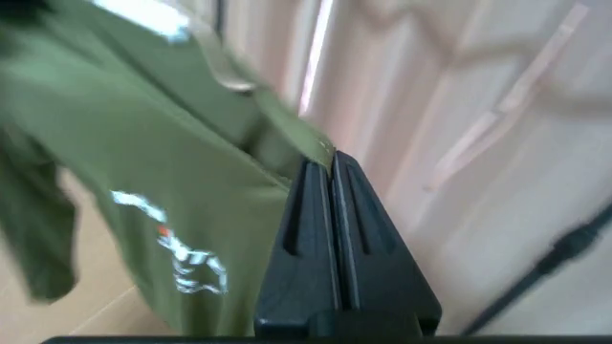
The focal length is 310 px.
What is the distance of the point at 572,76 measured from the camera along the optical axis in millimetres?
459

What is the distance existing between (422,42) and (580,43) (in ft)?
0.709

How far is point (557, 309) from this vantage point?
71.1cm

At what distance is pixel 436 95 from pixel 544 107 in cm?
16.8

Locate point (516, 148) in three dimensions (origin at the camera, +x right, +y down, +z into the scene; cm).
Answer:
(38.2, -4.4, 55.7)

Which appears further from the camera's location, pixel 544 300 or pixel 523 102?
pixel 544 300

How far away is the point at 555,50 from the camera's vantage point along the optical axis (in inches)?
17.83

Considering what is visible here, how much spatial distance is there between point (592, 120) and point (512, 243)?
0.992 ft

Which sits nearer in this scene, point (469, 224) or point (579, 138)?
point (579, 138)

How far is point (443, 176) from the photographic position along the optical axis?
0.667 meters

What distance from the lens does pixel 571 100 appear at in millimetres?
474

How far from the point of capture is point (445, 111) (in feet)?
1.931

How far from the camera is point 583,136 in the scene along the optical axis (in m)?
0.492

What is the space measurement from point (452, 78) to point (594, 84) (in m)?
0.191

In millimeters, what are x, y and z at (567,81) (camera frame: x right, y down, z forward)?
(396, -138, 465)

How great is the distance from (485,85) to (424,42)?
0.127 metres

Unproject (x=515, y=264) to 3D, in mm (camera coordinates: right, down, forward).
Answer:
(476, 205, 696)

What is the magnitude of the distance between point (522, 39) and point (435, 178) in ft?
1.000

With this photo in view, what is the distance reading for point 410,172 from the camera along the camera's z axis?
706 millimetres

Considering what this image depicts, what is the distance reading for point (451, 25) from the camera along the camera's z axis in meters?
0.501
